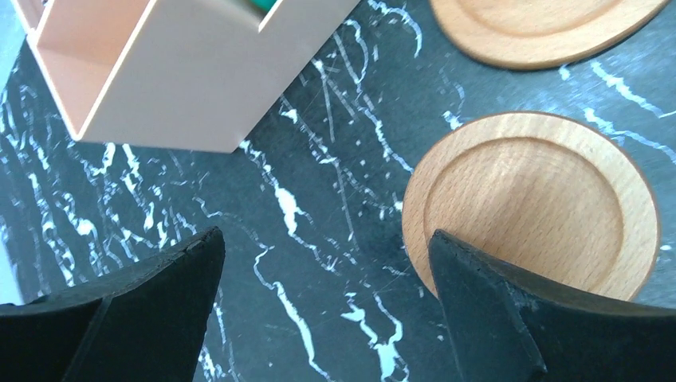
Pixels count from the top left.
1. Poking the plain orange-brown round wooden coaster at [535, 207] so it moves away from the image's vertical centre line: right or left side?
Left.
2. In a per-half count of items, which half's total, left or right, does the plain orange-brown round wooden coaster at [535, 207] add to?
Right.
